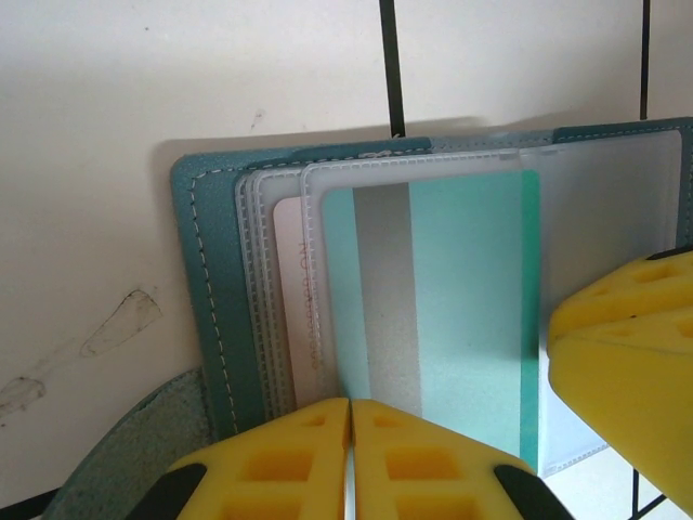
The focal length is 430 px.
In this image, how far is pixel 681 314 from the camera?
0.286 ft

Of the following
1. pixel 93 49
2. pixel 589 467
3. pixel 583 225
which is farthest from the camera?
pixel 589 467

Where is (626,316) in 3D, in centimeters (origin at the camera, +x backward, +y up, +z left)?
(-10.3, -1.3, -6.8)

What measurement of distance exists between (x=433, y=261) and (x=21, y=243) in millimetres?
78

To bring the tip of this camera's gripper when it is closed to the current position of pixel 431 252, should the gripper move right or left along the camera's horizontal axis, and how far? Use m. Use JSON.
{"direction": "right", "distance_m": 0.018}

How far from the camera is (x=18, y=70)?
6.8 centimetres

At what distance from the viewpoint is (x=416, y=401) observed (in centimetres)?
10.0

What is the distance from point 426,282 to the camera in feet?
0.316

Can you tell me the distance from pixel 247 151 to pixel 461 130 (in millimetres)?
57

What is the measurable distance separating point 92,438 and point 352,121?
0.269ft

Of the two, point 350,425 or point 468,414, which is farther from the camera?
point 468,414

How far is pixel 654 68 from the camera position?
142mm

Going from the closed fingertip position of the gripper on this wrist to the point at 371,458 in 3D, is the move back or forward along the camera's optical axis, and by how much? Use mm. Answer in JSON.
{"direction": "back", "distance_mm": 28}

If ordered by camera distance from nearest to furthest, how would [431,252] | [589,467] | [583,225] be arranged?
[431,252] → [583,225] → [589,467]

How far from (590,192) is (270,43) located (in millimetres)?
92

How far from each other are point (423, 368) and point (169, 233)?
6.3 centimetres

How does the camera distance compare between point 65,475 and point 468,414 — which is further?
point 468,414

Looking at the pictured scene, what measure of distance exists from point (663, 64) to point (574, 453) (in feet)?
0.438

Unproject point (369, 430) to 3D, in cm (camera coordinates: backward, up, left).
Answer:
(-7.5, -2.9, -0.4)

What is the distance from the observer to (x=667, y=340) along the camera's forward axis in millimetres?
80

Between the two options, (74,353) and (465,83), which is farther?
(465,83)

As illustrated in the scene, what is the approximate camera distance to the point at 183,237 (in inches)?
3.07

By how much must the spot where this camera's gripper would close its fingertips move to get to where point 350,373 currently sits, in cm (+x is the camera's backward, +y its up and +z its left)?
(0.2, 1.0, 0.0)

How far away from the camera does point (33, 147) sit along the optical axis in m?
0.070

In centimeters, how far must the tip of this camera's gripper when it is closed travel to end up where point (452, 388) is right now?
2.7

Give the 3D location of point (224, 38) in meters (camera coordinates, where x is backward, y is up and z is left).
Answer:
(-0.081, 0.042, 0.023)

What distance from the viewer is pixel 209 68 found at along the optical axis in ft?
0.263
